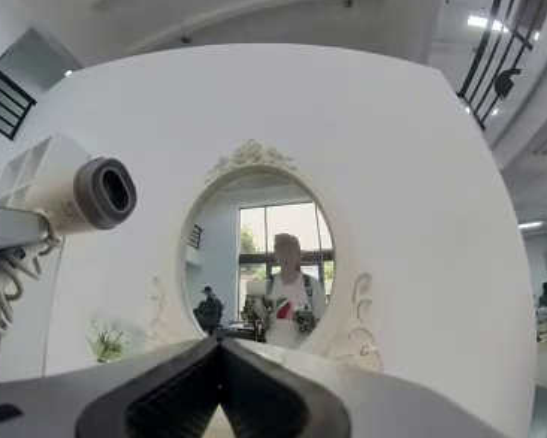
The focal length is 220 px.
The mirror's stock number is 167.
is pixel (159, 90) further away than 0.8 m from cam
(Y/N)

Y

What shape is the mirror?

The mirror is oval.

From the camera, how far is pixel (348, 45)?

3.869 m

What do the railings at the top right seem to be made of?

Black metal

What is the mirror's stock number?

167

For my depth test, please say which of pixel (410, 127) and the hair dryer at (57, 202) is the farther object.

pixel (410, 127)

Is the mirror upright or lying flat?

The mirror is standing upright.

